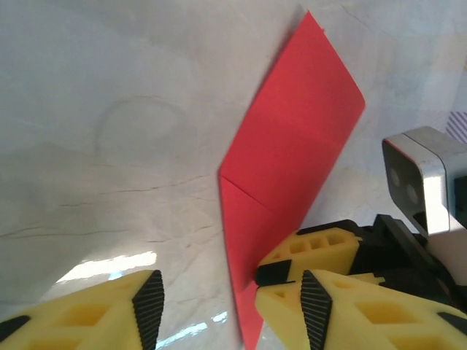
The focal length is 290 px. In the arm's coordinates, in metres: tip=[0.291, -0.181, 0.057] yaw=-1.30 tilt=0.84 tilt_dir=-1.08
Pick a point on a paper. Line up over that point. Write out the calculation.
Paper: at (302, 116)
Where the gripper would land: (158, 241)
Gap right in the picture ~ 0.105 m
Gap up in the picture ~ 0.045 m
Picture right, in the arm's axes = (cos(yaw), sin(yaw)) = (cos(-1.30), sin(-1.30)) = (0.267, -0.964)
Picture up, in the arm's axes = (-sin(yaw), cos(yaw)) = (0.964, 0.267)
Move = gap right * picture right + gap up * picture up = 0.105 * (0.267, -0.964) + 0.045 * (0.964, 0.267) = (0.071, -0.089) m
Goal = tip + move = (0.291, -0.181) + (0.071, -0.089) = (0.362, -0.270) m
Length of the move = sqrt(0.071**2 + (-0.089)**2) = 0.114 m
Already lined up (within 0.02 m)? 0.114 >= 0.02, so no
